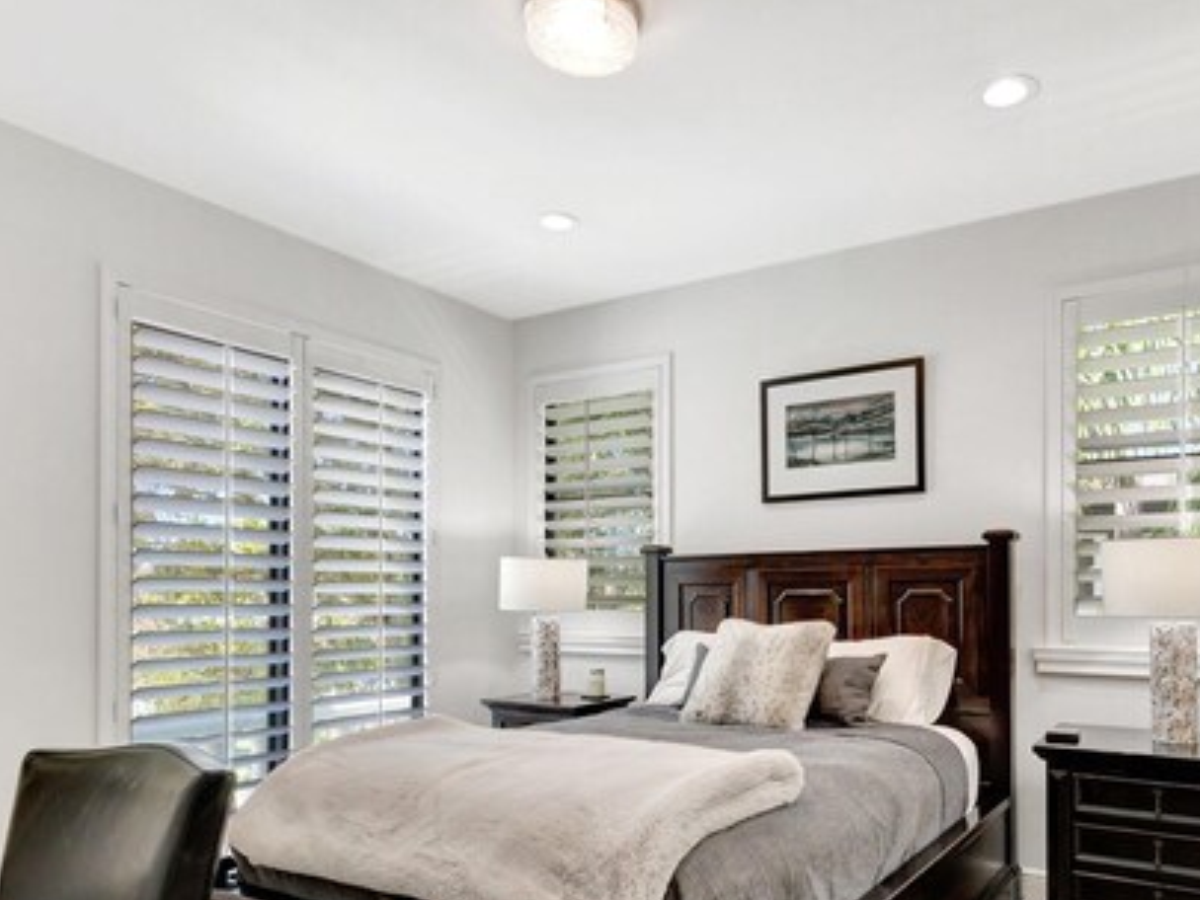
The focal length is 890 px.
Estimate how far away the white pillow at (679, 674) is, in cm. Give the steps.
Opposite edges: (694, 630), (659, 707)
Actual span ≈ 36.6 cm
Span in the image = √((694 - 659)² + (707 - 630)²) = 85 px
Depth = focal length · actual span / span in the image = 890 · 36.6 / 85 = 383.2 cm
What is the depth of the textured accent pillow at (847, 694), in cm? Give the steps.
Opposite edges: (856, 655), (836, 725)
Actual span ≈ 27.1 cm
Span in the image = √((856 - 836)² + (725 - 655)²) = 73 px
Depth = focal length · actual span / span in the image = 890 · 27.1 / 73 = 330.4 cm
